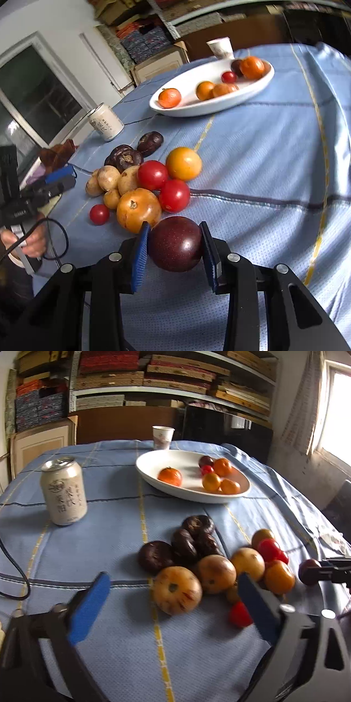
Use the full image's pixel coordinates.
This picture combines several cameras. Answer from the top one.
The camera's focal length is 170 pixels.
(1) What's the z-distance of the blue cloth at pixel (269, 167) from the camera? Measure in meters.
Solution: Roughly 0.144m
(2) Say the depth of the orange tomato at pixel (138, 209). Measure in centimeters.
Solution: Roughly 14.7cm
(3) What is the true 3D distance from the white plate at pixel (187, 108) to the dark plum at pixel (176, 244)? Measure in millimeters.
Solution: Roughly 185mm
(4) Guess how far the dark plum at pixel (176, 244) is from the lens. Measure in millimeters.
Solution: Roughly 97mm
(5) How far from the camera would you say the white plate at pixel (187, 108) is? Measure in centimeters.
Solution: Roughly 22.1cm
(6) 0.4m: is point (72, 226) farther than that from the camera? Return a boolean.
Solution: False
